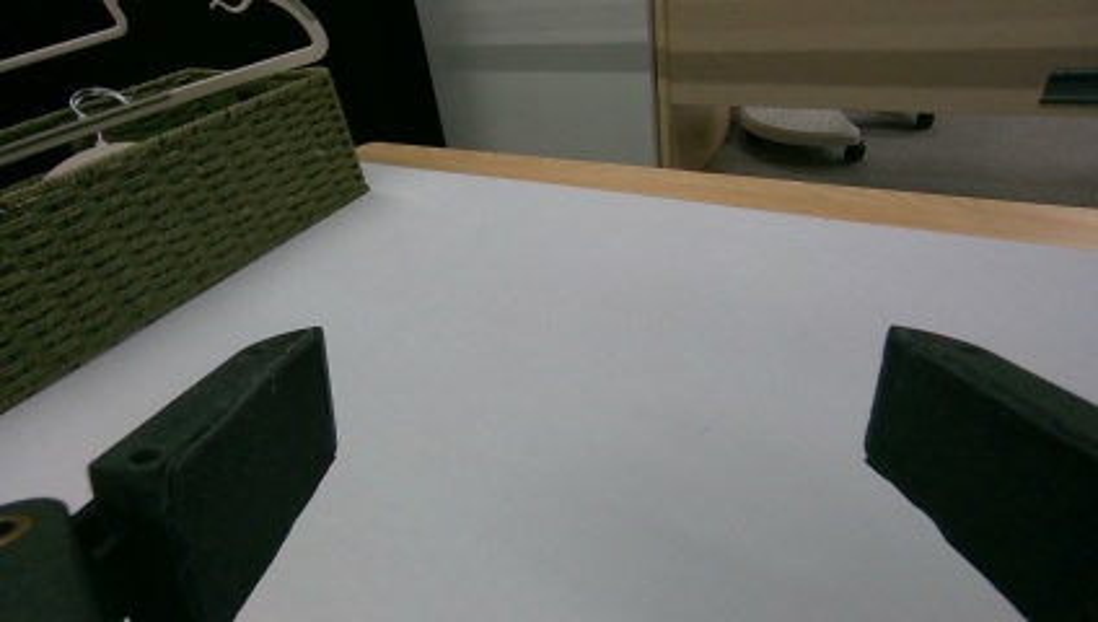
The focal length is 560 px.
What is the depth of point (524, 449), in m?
0.280
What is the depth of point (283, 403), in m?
0.079
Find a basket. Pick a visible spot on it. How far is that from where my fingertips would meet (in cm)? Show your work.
Where the fingertips would meet: at (591, 354), depth ≈ 11.2 cm
Basket: at (128, 231), depth ≈ 40.4 cm
Forward = object depth − fingertip depth = 40.4 − 11.2 = 29.2 cm
Right of the fingertips ≈ -31.2 cm
Down from the fingertips ≈ -6.7 cm
Distance = √(forward² + right² + down²) = √(29.2² + (-31.2)² + (-6.7)²) = 43.3 cm
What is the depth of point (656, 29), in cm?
139.3
